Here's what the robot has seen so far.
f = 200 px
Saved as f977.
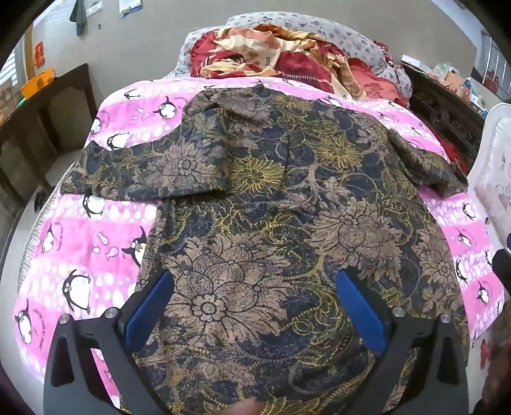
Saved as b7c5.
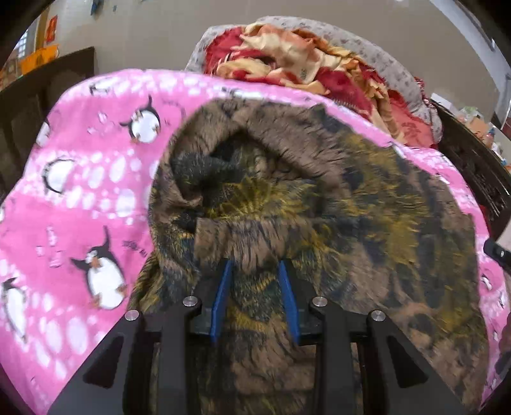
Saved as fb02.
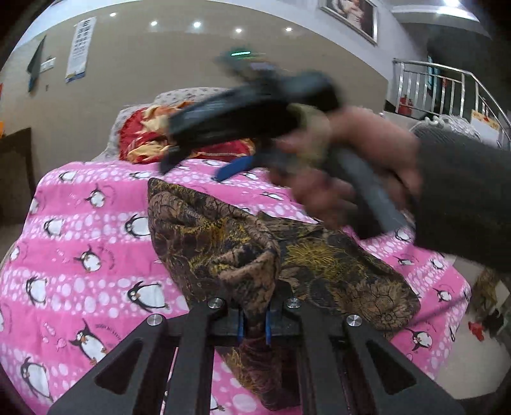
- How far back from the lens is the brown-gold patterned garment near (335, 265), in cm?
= 29.6
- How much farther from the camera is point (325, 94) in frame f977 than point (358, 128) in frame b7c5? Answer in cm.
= 17.8
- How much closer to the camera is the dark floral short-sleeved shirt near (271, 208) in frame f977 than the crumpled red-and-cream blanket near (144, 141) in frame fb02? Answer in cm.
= 33.8
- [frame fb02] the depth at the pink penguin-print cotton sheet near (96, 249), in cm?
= 23.1
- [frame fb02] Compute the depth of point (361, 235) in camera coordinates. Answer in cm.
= 12.7
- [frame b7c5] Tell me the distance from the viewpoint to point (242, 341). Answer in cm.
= 9.1
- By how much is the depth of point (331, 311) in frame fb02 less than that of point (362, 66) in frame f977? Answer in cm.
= 47.6
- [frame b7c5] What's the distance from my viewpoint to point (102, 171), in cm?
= 13.0
